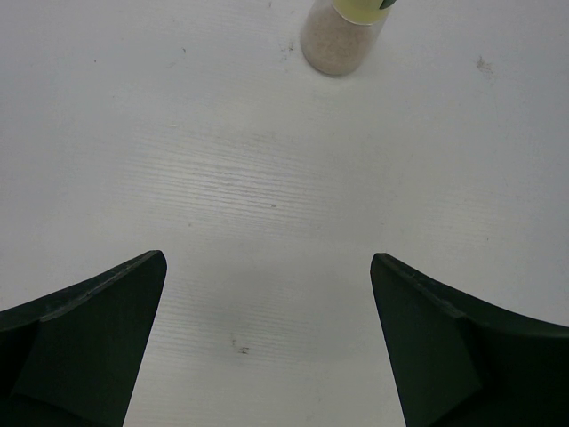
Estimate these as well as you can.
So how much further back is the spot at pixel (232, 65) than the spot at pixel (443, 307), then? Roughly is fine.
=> 0.22 meters
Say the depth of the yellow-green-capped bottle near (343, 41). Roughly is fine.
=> 0.27 meters
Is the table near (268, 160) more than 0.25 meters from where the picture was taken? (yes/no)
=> yes
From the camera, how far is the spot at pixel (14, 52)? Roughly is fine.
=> 0.29 meters
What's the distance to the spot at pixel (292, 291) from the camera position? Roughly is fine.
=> 0.31 meters
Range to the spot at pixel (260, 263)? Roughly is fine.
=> 0.31 meters
